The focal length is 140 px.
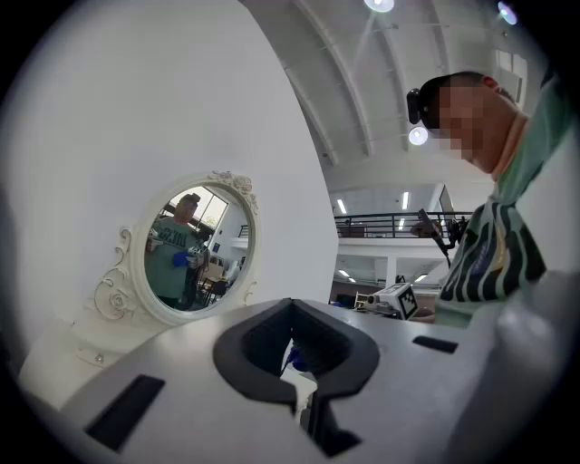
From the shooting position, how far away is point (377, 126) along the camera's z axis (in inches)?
150.23

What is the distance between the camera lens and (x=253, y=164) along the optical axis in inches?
28.12

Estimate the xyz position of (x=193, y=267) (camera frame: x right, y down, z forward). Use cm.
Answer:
(-40.3, 14.9, 49.2)

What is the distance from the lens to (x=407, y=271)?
3651 mm

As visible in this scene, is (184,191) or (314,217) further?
(314,217)

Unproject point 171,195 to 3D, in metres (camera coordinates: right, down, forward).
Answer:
(-0.417, -0.130, 0.385)

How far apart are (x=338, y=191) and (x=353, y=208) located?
0.981m

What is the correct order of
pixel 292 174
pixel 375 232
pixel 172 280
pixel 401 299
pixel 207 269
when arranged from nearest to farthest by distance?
1. pixel 401 299
2. pixel 172 280
3. pixel 207 269
4. pixel 292 174
5. pixel 375 232

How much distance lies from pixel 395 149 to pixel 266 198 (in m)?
6.140

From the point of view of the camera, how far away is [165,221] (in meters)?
0.399

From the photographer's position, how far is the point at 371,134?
4.091 m

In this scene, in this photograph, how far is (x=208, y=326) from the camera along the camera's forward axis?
6.2 cm

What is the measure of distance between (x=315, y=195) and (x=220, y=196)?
104.6cm

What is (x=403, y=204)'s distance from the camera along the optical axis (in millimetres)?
4479

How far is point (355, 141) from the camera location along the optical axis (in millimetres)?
4347

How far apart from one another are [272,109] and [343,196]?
16.792 ft

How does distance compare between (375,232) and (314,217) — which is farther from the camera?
(375,232)

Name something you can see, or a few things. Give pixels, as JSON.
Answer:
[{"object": "mirror", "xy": [192, 246]}]
